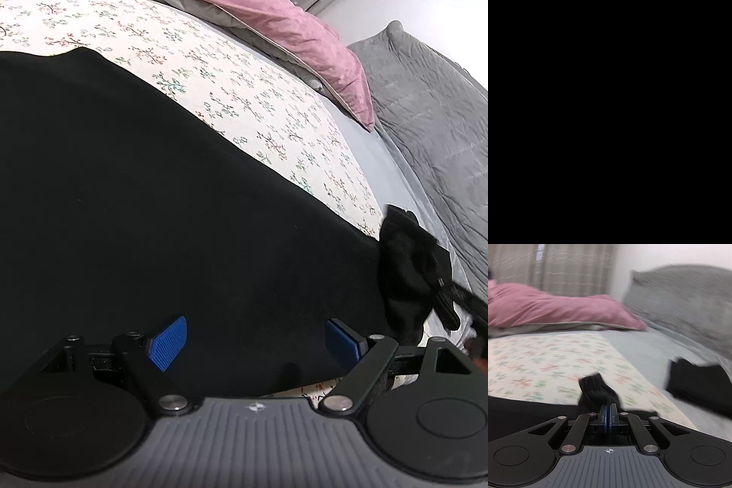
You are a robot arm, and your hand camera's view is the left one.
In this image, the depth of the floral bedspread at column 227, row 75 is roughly 38.5 cm.
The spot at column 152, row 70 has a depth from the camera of 26.2 cm.
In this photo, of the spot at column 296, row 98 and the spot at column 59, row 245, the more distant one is the spot at column 296, row 98.
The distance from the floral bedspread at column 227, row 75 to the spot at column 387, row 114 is 116.8 cm.
